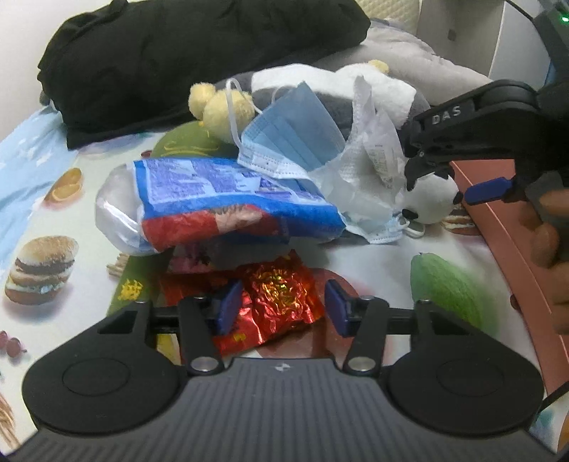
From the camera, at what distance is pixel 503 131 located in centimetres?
8.7

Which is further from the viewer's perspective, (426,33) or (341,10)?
(426,33)

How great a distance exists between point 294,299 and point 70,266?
0.645 ft

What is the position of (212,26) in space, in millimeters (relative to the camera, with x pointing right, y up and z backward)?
(-118, 324, -336)

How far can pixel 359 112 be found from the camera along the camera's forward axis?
0.232 metres

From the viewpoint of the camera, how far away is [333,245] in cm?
22.2

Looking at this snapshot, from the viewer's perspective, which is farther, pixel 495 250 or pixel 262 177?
pixel 495 250

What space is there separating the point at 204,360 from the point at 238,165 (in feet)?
0.465

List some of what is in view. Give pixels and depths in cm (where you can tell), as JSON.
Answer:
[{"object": "food-print tablecloth", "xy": [53, 220]}, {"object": "blue face mask", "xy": [292, 135], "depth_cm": 20.4}, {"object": "blue-and-red packet", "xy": [235, 199], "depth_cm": 13.7}, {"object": "clear plastic bag", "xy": [370, 156]}, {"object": "yellow bear plush", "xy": [221, 107]}, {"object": "panda", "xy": [432, 199], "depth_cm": 21.7}]

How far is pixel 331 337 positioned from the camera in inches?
6.38

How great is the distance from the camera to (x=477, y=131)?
0.311ft

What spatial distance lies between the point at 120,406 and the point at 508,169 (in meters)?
0.329

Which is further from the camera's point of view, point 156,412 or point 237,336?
point 237,336

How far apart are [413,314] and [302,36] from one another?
1.410 ft

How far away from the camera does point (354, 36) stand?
0.380 m

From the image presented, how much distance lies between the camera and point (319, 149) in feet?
0.728

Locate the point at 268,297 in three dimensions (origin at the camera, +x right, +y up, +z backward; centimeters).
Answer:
(-1.0, -4.5, -15.6)

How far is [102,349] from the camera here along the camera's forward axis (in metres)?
0.055
